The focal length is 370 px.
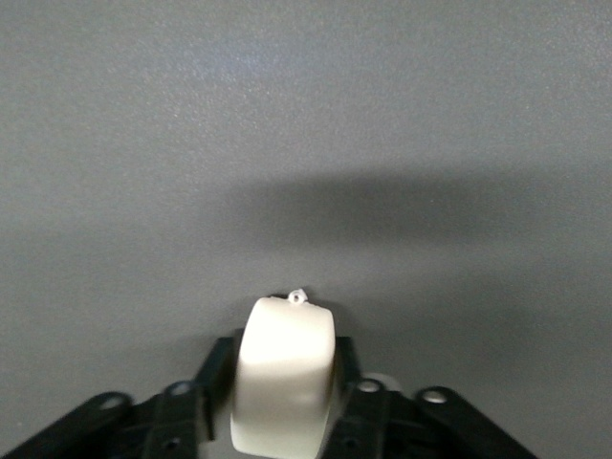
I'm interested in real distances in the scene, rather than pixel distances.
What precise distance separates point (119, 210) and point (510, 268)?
16.5 centimetres

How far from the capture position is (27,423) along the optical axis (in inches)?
7.02

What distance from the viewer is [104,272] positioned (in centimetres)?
16.0

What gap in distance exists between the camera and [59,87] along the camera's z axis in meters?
0.144

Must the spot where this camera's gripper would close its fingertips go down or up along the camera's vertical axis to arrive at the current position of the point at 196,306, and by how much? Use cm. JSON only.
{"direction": "up", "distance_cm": 3.0}

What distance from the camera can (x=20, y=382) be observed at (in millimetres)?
173

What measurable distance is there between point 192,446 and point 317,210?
9.3cm

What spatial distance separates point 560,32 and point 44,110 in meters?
0.198

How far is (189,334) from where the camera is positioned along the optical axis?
16.5 centimetres

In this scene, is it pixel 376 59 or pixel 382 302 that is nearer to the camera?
pixel 376 59

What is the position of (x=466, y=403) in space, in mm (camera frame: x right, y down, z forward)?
(46, 49, 107)

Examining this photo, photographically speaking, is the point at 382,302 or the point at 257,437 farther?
the point at 382,302

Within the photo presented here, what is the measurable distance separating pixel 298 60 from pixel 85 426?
136mm

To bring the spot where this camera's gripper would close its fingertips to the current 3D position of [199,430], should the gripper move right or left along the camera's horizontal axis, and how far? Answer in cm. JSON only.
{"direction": "left", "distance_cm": 2.0}

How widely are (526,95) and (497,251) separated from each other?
0.061 metres

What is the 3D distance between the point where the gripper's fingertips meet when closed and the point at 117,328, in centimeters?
7.8

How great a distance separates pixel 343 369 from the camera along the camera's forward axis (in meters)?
0.132

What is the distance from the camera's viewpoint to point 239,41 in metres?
0.138

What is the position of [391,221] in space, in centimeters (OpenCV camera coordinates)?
(3.4, -0.5, 15.1)

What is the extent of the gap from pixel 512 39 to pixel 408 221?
0.076 meters

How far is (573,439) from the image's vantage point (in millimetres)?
170

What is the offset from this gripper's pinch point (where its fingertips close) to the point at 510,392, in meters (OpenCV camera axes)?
(0.101, 0.010, 0.002)

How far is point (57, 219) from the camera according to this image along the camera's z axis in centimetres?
15.5

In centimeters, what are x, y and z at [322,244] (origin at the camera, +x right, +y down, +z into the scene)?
(0.6, 0.4, 15.4)
